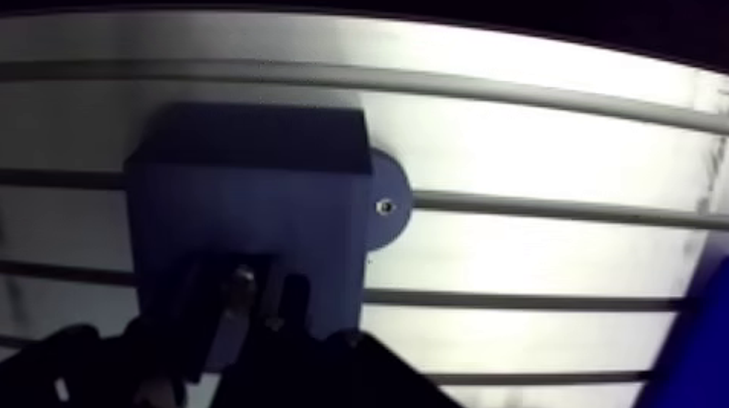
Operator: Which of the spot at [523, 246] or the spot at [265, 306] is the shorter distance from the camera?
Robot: spot at [265, 306]
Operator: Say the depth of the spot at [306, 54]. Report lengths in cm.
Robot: 22.1
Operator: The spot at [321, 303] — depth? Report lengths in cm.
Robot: 18.5
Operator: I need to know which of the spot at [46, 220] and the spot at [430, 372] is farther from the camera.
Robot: spot at [430, 372]
